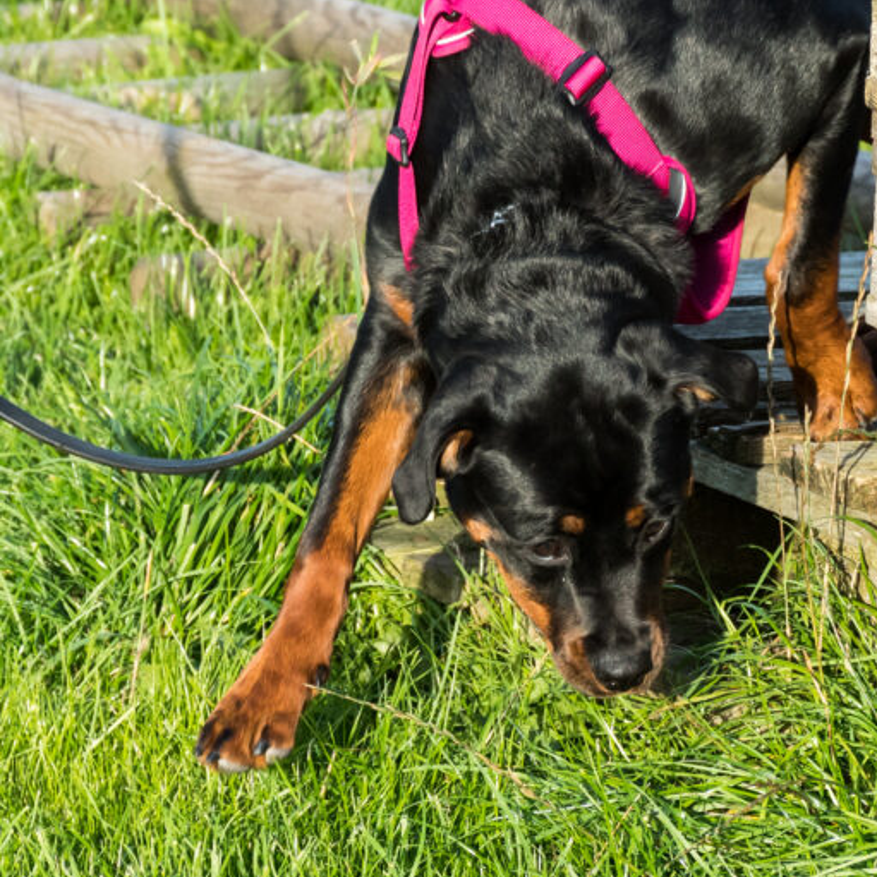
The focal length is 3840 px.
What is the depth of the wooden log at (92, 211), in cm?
1021.9
